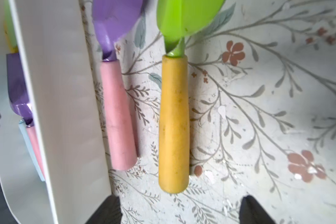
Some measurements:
> Give the fingertip-relative position of the green shovel at pixel (x=174, y=116), gripper frame. Report lengths in cm. Tell me briefly.
Should be 0.6 cm left, 0.8 cm up and 5.8 cm forward.
